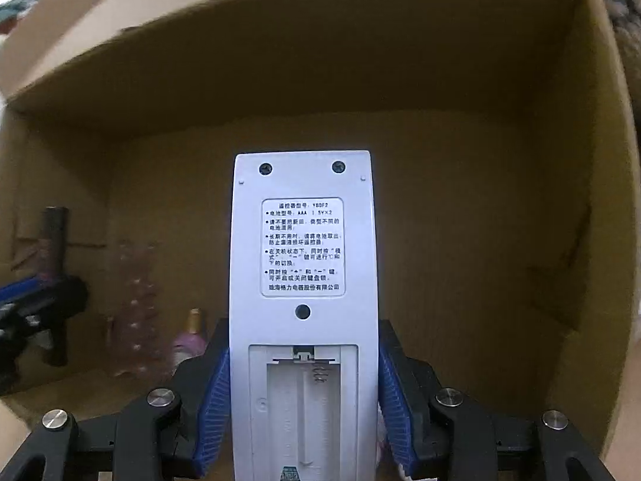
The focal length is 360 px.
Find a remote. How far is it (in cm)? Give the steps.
Position in the image: (304, 330)
Edges: (229, 334), (378, 334)
Size in pixels = 378 - 229 = 149 px
Real size ≈ 4.3 cm
Distance = focal length × real size / size in pixels = 360 × 4.3 / 149 = 10.4 cm
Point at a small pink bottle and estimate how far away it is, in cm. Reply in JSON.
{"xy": [191, 342], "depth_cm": 19.9}
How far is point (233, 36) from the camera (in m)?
0.115
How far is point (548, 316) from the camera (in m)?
0.119
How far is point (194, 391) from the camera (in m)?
0.080
